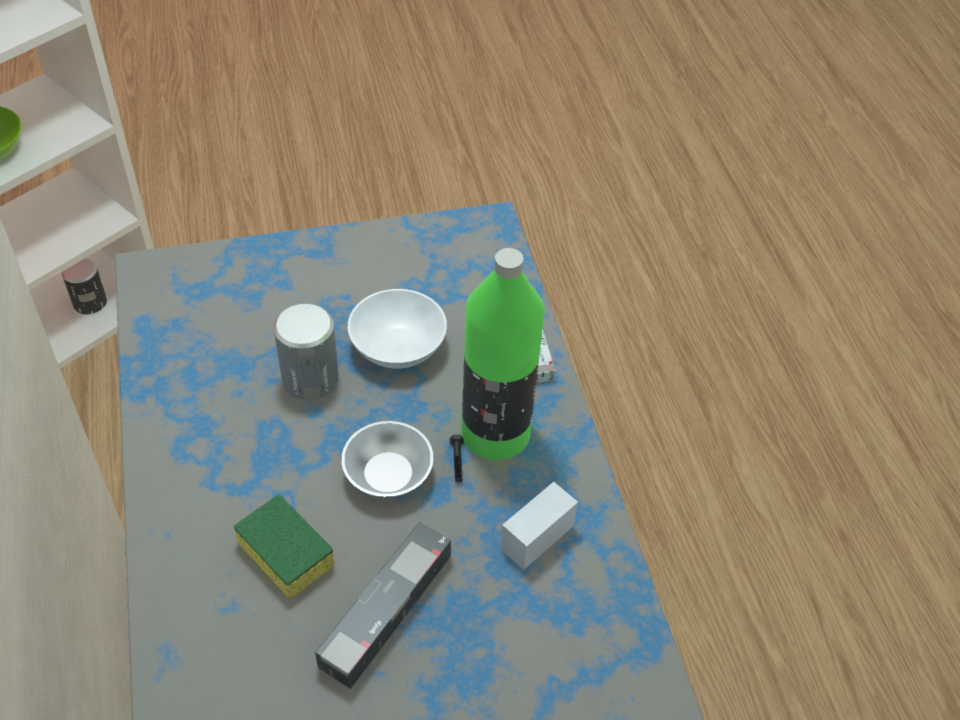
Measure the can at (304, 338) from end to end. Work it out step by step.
Physical span ≈ 12.4 cm
Edges: (301, 304), (311, 398)
Apparent span = √((311 − 301)² + (398 − 304)²) = 95 px
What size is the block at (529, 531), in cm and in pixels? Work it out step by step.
Physical span ≈ 10.0 cm
Edges: (506, 553), (570, 496)
Apparent span = √((570 − 506)² + (553 − 496)²) = 86 px
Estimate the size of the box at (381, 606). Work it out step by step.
Physical span ≈ 19.8 cm
Edges: (330, 674), (437, 533)
Apparent span = √((437 − 330)² + (674 − 533)²) = 177 px
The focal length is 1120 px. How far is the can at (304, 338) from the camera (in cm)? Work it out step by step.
Distance from the camera = focal length × physical span ÷ apparent span = 1120 × 12.4 ÷ 95 = 146.2 cm
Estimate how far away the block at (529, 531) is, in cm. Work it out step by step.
Distance from the camera = focal length × physical span ÷ apparent span = 1120 × 10.0 ÷ 86 = 130.2 cm
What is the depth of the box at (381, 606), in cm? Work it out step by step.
Distance from the camera = focal length × physical span ÷ apparent span = 1120 × 19.8 ÷ 177 = 125.3 cm
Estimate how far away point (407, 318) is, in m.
1.529
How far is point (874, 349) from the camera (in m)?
2.522
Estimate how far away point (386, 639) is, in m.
1.230
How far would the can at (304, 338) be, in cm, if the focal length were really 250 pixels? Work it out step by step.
Distance from the camera = focal length × physical span ÷ apparent span = 250 × 12.4 ÷ 95 = 32.6 cm
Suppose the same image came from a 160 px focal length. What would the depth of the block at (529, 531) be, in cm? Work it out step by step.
Distance from the camera = focal length × physical span ÷ apparent span = 160 × 10.0 ÷ 86 = 18.6 cm
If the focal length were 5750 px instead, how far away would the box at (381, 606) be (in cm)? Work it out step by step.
Distance from the camera = focal length × physical span ÷ apparent span = 5750 × 19.8 ÷ 177 = 643.2 cm
